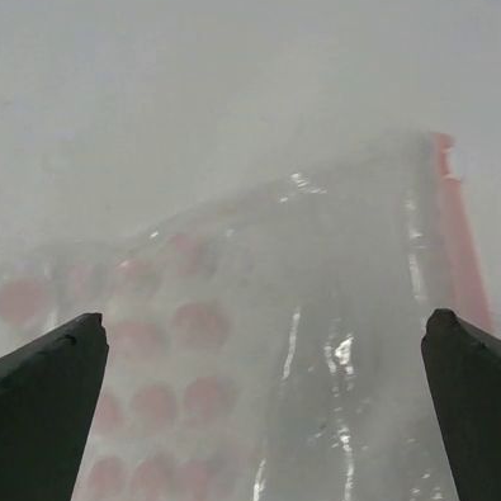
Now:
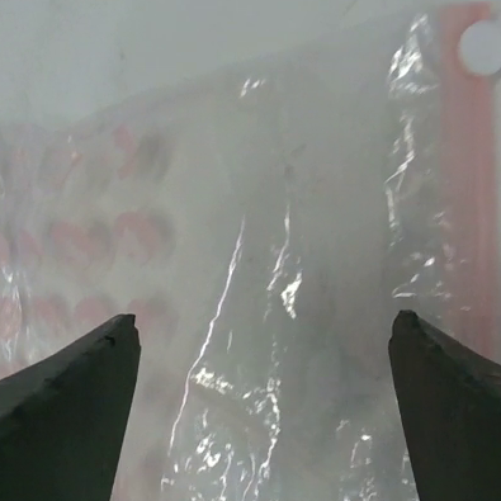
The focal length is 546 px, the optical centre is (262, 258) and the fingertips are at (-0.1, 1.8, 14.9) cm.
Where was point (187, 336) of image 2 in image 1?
[248, 406]
